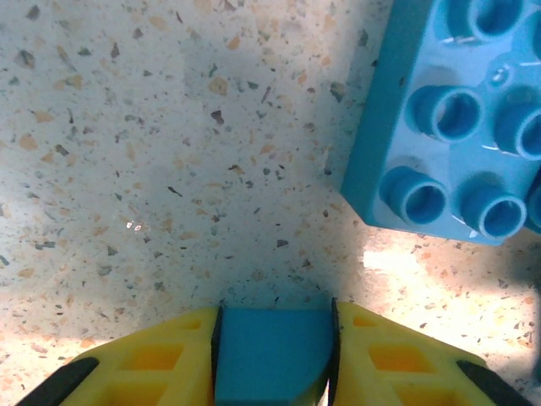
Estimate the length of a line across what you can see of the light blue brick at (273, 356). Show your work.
Physical size: about 2.2 cm
Edge pixels: (215, 356), (330, 356)
Size in pixels = 330 - 215 = 115 px
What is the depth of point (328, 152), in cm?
7.9
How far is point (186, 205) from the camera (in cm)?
8.2
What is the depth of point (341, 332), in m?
0.073
